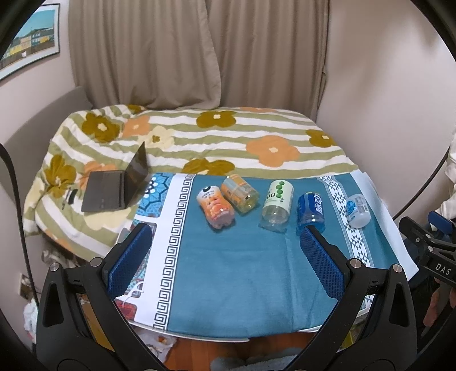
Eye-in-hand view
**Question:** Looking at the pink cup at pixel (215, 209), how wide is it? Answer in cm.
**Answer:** Approximately 6cm.

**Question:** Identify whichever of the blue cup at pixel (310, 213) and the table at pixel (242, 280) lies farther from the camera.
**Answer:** The blue cup is farther.

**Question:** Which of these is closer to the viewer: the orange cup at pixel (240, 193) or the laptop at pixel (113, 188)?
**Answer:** I'd say the orange cup.

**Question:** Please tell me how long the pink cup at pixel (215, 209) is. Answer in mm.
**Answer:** I'd guess 96mm.

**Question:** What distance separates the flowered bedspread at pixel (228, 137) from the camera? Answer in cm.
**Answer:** 100cm from the camera.

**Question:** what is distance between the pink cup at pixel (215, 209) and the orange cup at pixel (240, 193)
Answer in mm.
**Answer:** It comes to 71mm.

